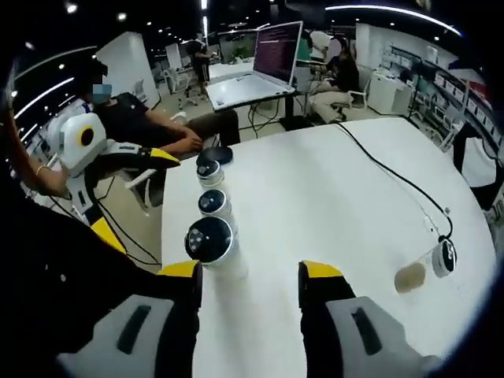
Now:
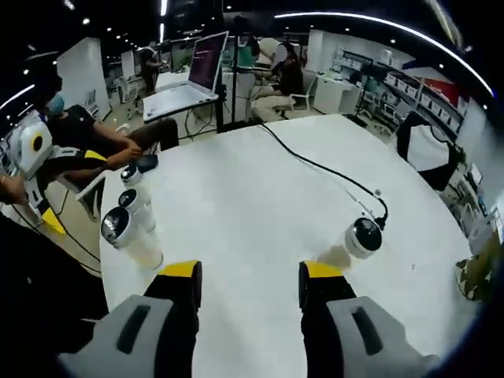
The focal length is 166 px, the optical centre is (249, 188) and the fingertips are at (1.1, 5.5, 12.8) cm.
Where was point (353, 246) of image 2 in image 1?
[439, 265]
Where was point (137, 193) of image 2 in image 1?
[224, 195]
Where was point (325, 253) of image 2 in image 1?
[404, 269]
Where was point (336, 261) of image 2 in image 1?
[410, 277]
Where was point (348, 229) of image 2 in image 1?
[434, 249]
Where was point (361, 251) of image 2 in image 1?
[442, 270]
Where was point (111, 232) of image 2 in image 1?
[197, 244]
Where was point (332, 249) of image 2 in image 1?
[411, 266]
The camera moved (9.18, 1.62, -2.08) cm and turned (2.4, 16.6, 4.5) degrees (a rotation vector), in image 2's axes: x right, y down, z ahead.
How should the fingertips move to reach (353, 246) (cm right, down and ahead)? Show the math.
Same point in image 1: (439, 265)
Lens distortion: too large to triangulate
Estimated depth ≈ 17.3 cm
Right of the camera ≈ 13.4 cm
Down from the camera ≈ 7.4 cm
Offset = (right, down, depth) − fingertips = (13.4, 7.4, 17.3) − (1.1, 5.5, 12.8) = (12.3, 1.9, 4.5) cm
Would the fingertips close on that exact spot? no
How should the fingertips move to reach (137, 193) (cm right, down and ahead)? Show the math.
Same point in image 1: (224, 195)
Lens distortion: too large to triangulate
Estimated depth ≈ 24.3 cm
Right of the camera ≈ -19.7 cm
Down from the camera ≈ 0.8 cm
Offset = (right, down, depth) − fingertips = (-19.7, 0.8, 24.3) − (1.1, 5.5, 12.8) = (-20.8, -4.7, 11.5) cm
Would the fingertips close on that exact spot? no
